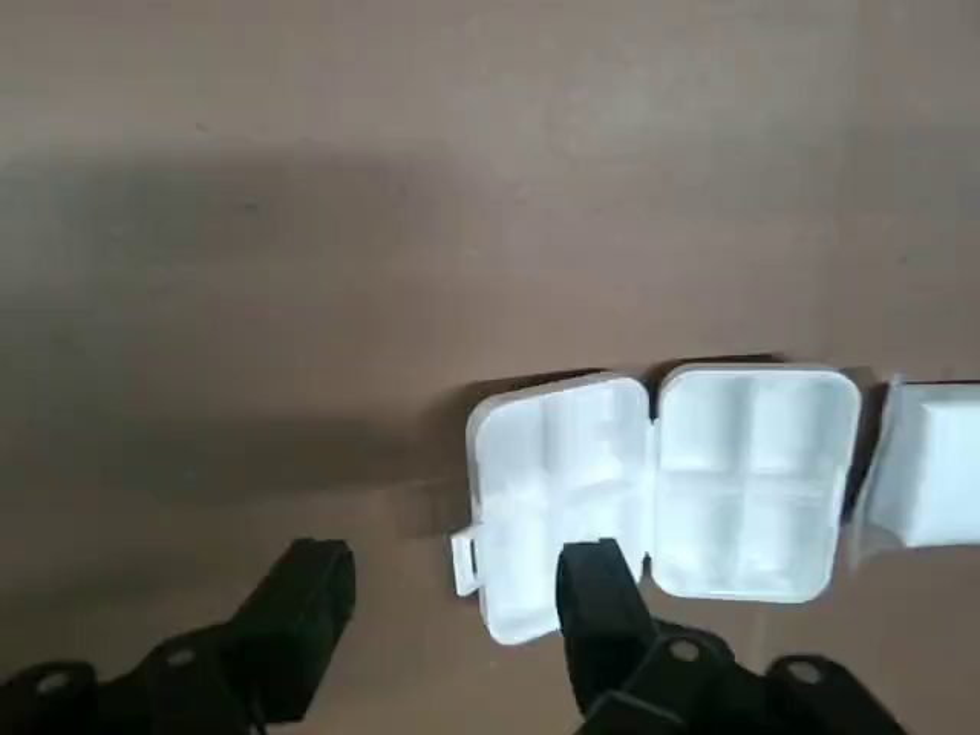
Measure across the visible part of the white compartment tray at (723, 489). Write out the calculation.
True span ~ 15.7 cm
Edges: (473, 521), (849, 465)
Span in the image = sqrt((849 - 473)**2 + (521 - 465)**2) = 380 px
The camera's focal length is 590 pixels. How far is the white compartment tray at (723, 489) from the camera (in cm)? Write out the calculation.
Depth = focal length * true span / span in the image = 590 * 15.7 / 380 = 24.4 cm
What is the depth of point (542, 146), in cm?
21.3
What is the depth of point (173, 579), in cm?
25.0
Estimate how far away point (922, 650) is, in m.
0.32
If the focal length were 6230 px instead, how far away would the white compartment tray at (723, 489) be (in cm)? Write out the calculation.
Depth = focal length * true span / span in the image = 6230 * 15.7 / 380 = 257.4 cm
